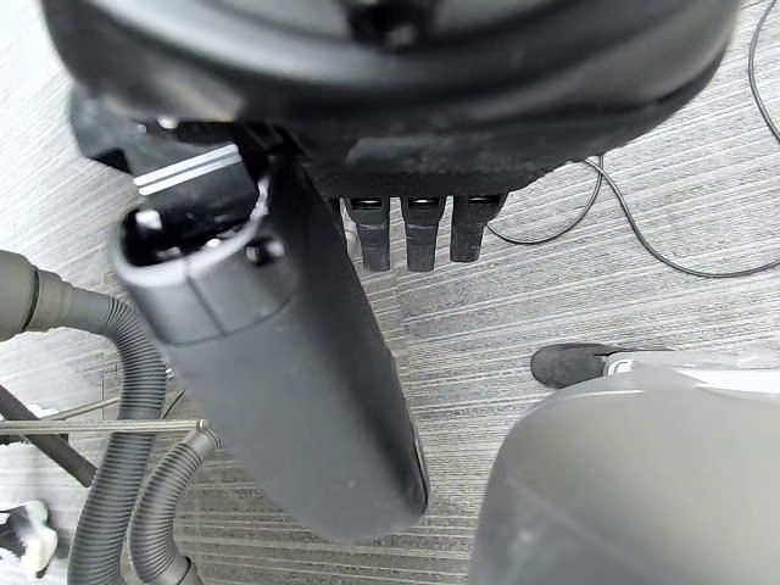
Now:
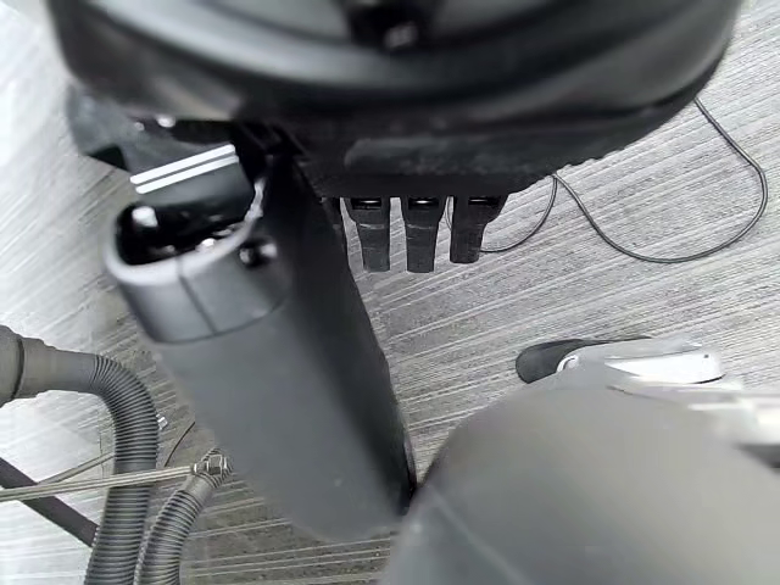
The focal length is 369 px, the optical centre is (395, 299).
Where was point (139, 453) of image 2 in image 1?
[145, 402]
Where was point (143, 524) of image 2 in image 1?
[142, 472]
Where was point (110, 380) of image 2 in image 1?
[123, 325]
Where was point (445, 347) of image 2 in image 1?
[460, 335]
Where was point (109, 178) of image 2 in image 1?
hidden
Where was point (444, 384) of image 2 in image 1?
[453, 372]
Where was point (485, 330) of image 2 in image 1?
[503, 323]
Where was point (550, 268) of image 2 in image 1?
[581, 268]
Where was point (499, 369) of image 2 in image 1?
[512, 365]
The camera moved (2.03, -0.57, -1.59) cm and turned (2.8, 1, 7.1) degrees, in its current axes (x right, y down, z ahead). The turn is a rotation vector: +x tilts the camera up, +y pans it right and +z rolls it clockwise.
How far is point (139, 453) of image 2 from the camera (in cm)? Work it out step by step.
Same point in image 1: (145, 402)
Lens distortion: small
With the camera's turn undone = (145, 402) rotated by (-2.8, -1, -7.1) degrees = (147, 455)
Parallax in x = 147 - 139 = 8 px, too small to triangulate
Estimated depth ~ 40.8 cm
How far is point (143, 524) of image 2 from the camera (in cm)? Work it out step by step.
Same point in image 1: (142, 472)
Lens distortion: small
With the camera's turn undone = (142, 472) rotated by (-2.8, -1, -7.1) degrees = (151, 529)
Parallax in x = 151 - 143 = 8 px, too small to triangulate
Estimated depth ~ 38.9 cm
